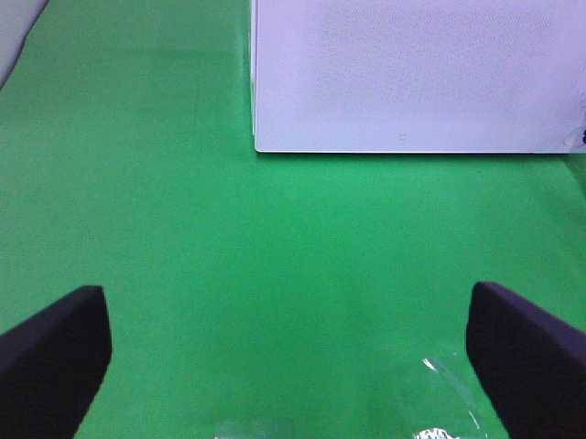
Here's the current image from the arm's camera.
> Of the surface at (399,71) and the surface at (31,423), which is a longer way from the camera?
surface at (399,71)
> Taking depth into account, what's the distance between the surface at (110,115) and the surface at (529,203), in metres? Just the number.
0.522
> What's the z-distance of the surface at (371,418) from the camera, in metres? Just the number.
0.359
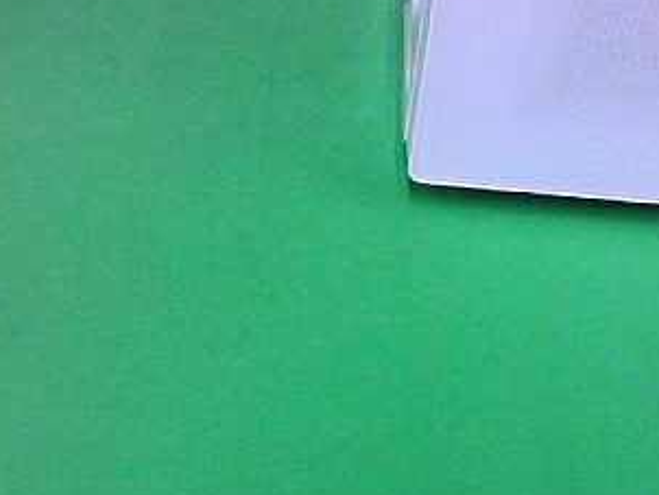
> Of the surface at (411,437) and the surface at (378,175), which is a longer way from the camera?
surface at (378,175)
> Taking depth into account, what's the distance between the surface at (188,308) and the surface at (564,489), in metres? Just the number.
0.178
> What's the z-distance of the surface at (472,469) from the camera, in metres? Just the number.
0.416
